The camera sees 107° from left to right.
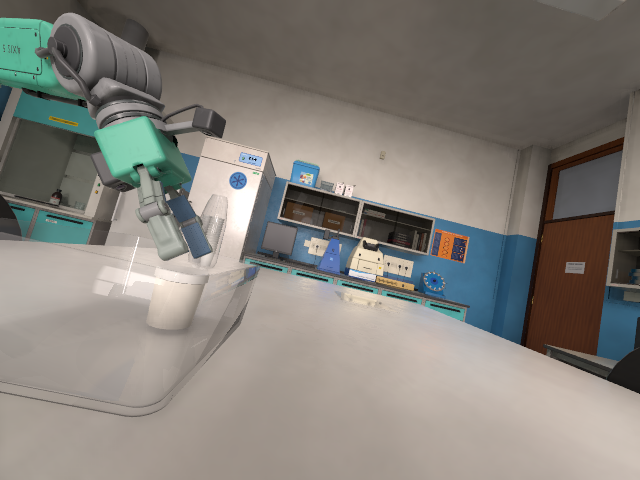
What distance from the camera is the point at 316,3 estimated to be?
7.574ft

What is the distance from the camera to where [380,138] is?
141.31 inches

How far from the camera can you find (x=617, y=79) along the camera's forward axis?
2.351m

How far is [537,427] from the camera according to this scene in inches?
9.04

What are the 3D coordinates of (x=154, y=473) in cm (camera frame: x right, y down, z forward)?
(-7.4, 10.4, 10.5)

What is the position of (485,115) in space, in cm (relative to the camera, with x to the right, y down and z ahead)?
(226.0, -170.0, 320.9)

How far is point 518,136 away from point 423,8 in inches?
96.34

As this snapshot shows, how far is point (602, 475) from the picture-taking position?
0.179 meters

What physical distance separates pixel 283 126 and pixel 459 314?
3437 millimetres

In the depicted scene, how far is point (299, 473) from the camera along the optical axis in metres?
0.122

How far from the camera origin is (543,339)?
3.062 m

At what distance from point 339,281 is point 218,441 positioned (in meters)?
2.582

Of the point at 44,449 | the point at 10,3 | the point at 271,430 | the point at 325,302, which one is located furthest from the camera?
the point at 10,3

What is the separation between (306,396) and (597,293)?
398.5cm

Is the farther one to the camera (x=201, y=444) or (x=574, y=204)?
(x=574, y=204)

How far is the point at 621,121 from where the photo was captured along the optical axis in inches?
109.58

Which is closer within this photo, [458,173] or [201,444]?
[201,444]

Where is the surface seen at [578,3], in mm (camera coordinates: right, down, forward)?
(1964, -1797, 1786)

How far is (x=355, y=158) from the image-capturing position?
353.8 centimetres

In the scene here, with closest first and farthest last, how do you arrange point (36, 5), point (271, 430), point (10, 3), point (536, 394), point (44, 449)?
point (44, 449) < point (271, 430) < point (536, 394) < point (10, 3) < point (36, 5)

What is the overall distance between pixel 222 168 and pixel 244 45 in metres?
1.750

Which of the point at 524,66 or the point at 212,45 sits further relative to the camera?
the point at 212,45

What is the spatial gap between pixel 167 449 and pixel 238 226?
257.9 centimetres
